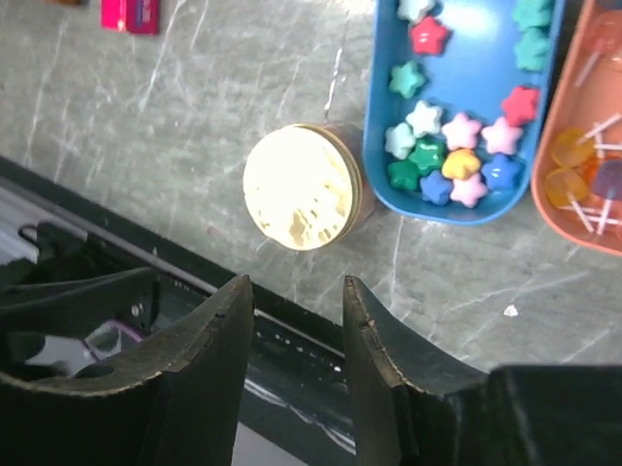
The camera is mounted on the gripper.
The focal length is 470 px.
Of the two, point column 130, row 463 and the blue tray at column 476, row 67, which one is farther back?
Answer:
the blue tray at column 476, row 67
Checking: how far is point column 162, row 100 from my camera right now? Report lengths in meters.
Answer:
about 0.434 m
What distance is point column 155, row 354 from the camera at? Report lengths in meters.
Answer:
about 0.085 m
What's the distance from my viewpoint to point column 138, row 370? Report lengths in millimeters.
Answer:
about 77 mm
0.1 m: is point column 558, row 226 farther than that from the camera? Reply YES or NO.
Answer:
YES
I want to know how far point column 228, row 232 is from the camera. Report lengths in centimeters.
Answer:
about 43.2 cm
